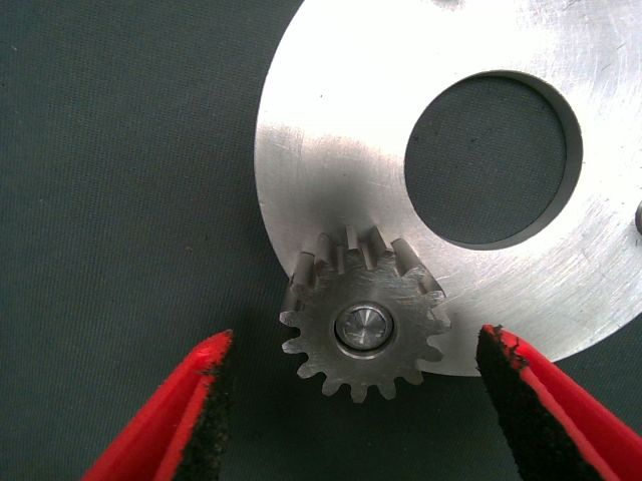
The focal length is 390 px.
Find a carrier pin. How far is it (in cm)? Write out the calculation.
Pixel: (363, 327)
Opposite edges: (335, 327), (392, 327)
Apparent size = 392 - 335 = 57 px
True size ~ 1.4 cm
Depth = focal length * true size / apparent size = 390 * 1.4 / 57 = 9.6 cm
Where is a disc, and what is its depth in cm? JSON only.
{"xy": [331, 150], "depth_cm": 11.2}
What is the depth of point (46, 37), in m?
0.111
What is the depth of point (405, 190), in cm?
11.5
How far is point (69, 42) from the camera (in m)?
0.112
